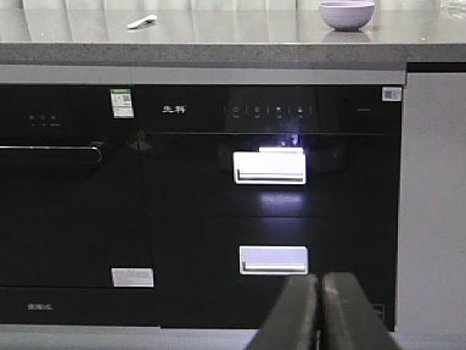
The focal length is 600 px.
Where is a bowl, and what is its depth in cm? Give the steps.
Position in the image: (344, 16)
Opposite edges: (321, 16), (371, 16)
Span in the image = 371 - 321 = 50 px
True span: about 11.4 cm
Depth = focal length * true span / span in the image = 600 * 11.4 / 50 = 136.8 cm
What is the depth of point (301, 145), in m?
1.329
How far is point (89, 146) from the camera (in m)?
1.337
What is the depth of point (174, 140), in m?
1.338
